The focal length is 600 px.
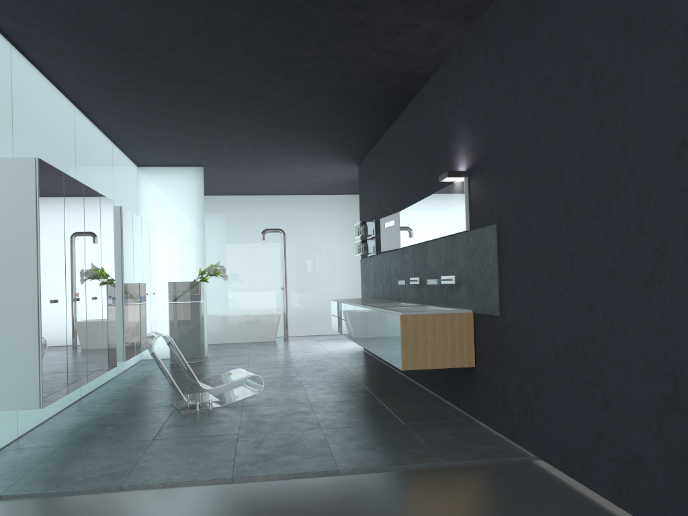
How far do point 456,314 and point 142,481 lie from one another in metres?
3.16

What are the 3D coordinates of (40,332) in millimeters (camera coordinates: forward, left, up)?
(5234, 2665, -538)

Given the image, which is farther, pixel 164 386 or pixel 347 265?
pixel 347 265

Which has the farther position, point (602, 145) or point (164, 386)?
point (164, 386)

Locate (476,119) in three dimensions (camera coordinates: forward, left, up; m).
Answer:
(5.64, -1.26, 1.43)

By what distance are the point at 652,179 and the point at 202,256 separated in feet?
31.8

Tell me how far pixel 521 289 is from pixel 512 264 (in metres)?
0.25

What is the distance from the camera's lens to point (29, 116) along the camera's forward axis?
6.16 metres

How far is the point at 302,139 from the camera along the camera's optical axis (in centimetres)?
989

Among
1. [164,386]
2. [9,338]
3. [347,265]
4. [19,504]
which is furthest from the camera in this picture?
[347,265]

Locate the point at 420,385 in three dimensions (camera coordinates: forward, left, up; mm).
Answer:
(7839, -1004, -1513)

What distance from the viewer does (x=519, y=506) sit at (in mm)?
3661

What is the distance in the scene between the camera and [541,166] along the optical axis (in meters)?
4.37

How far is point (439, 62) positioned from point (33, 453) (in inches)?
219

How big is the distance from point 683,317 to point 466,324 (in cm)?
292

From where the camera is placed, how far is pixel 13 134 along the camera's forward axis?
574cm

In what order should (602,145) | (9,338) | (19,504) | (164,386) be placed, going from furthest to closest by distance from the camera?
(164,386) > (9,338) > (19,504) > (602,145)

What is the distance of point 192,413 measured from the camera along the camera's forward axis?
653 cm

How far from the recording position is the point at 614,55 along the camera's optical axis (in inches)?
136

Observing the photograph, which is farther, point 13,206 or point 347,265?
point 347,265

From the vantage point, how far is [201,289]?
11.1 metres

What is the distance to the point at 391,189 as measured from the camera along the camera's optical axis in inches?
366

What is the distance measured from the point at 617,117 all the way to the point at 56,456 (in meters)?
4.93
